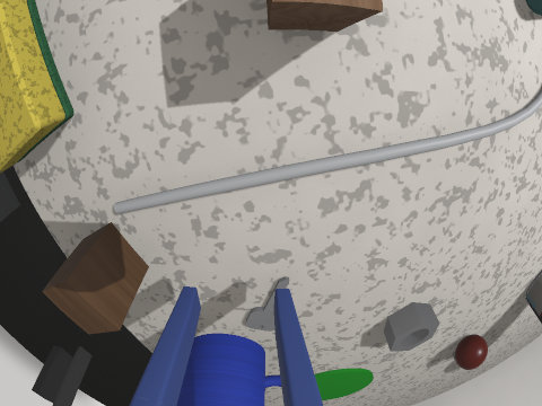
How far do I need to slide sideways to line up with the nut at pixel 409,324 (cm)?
It comes to 12 cm to the right.
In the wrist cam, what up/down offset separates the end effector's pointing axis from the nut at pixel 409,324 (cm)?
Moving 5 cm down aligns it.
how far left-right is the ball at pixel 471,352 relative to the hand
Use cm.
24 cm to the right, approximately.
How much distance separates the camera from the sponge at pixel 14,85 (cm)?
Somewhere near 6 cm.
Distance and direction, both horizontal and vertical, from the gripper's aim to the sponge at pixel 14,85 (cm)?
Roughly 9 cm to the left and 11 cm up.
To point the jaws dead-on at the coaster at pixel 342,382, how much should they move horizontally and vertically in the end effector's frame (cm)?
Just 11 cm to the right and 18 cm down.
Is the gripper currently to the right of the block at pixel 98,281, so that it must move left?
yep
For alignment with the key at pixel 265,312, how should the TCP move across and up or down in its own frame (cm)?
Needs 2 cm to the right and 4 cm down to point at the key at pixel 265,312.
